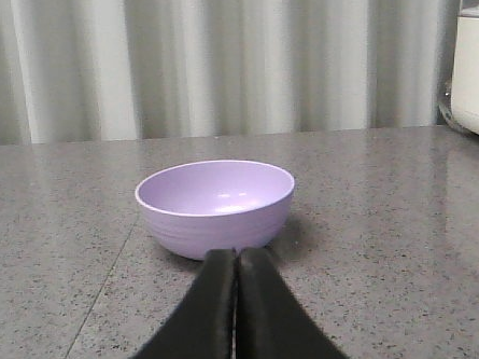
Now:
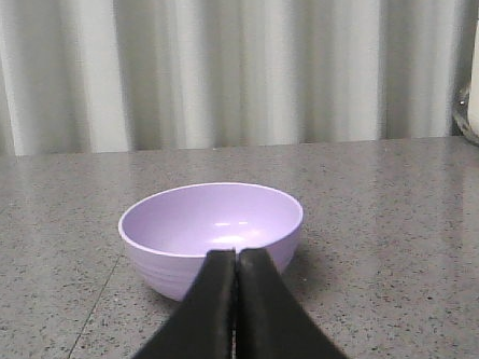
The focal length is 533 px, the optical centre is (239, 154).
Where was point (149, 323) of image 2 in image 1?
[162, 276]
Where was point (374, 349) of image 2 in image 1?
[352, 294]
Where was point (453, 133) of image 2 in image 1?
[438, 122]
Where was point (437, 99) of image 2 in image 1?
[424, 91]
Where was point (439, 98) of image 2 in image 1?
[426, 90]
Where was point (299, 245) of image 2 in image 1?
[292, 215]
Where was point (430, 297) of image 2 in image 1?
[403, 254]
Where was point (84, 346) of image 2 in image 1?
[107, 293]
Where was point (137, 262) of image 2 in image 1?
[151, 223]
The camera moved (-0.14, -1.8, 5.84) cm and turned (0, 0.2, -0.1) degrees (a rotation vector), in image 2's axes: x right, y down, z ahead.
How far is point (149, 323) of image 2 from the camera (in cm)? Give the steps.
In image 1: (162, 276)
Lens distortion: small
Without the rotation = (162, 276) rotated by (0, -0.2, 0.1) degrees = (160, 276)
Disparity in y = 276 - 323 = -47 px
Pixels from centre = 276 - 154 = 122 px
Depth = (focal length * move down - pixels from centre * move ahead) / disparity = (533 * (-1.8) - 122 * 5.84) / (-47) = (-959.4 - 712.48) / (-47) = -1671.88 / (-47) = 35.6 cm
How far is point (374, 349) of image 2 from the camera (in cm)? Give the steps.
In image 1: (352, 294)
Lens distortion: small
Without the rotation = (352, 294) rotated by (0, -0.2, 0.1) degrees = (350, 294)
Disparity in y = 294 - 349 = -55 px
Pixels from centre = 294 - 154 = 140 px
Depth = (focal length * move down - pixels from centre * move ahead) / disparity = (533 * (-1.8) - 140 * 5.84) / (-55) = (-959.4 - 817.6) / (-55) = -1777 / (-55) = 32.3 cm
